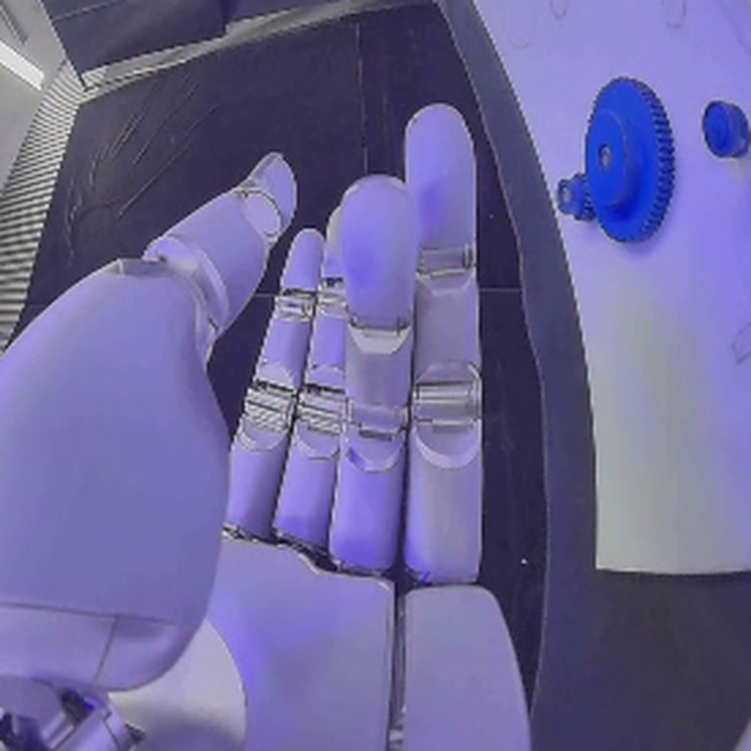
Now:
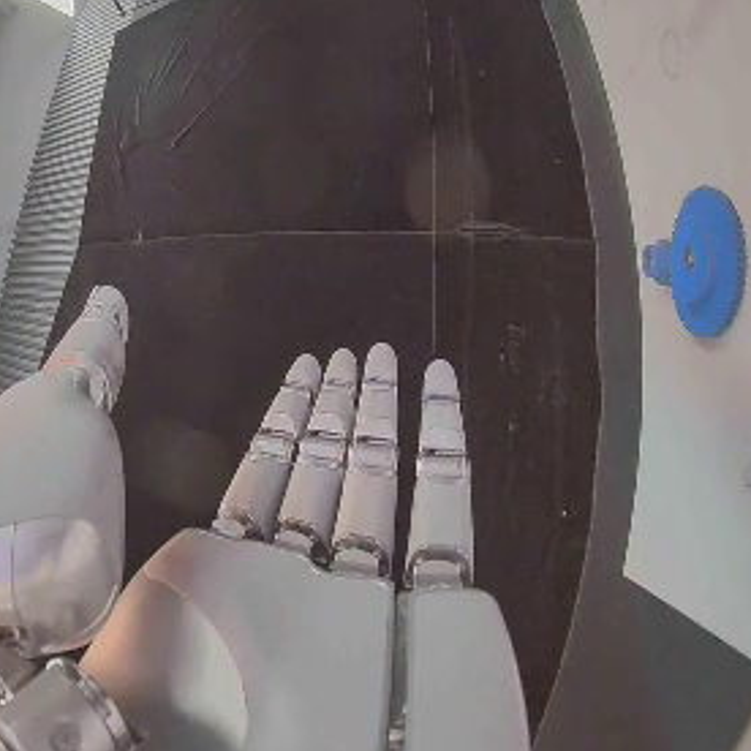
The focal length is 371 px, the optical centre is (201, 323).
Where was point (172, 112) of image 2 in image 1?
[123, 183]
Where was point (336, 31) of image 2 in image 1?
[279, 109]
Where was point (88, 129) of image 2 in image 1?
[43, 196]
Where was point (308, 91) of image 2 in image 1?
[251, 163]
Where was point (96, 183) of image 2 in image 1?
[46, 246]
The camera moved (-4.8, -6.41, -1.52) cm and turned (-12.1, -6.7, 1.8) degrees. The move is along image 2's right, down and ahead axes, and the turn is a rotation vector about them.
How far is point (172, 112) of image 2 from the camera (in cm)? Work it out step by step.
In image 1: (123, 183)
Lens distortion: too large to triangulate
Depth by eye ~ 107.8 cm
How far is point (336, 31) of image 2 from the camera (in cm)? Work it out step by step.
In image 1: (279, 109)
Lens distortion: too large to triangulate
Depth by eye ~ 83.2 cm
